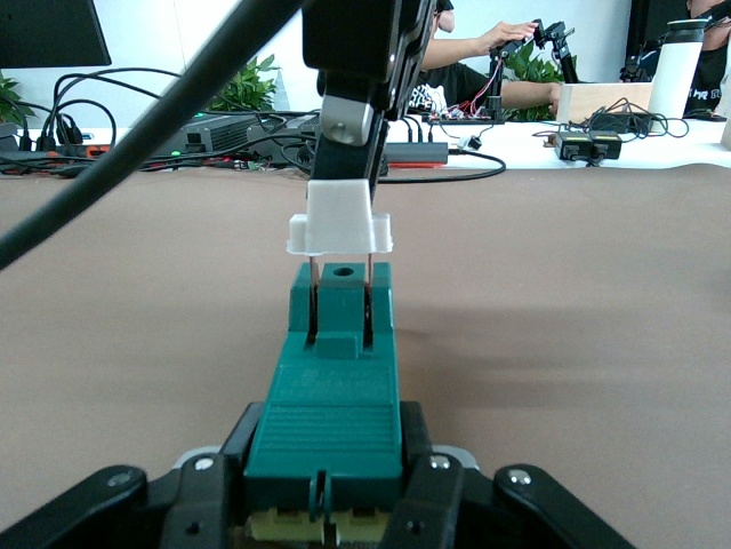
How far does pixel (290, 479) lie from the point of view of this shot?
It's roughly 115 mm from the lens.

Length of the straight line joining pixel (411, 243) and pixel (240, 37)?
Around 282 mm, point to point.

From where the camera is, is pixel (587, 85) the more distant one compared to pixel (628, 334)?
Yes.

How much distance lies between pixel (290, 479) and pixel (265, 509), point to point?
12 mm or so.

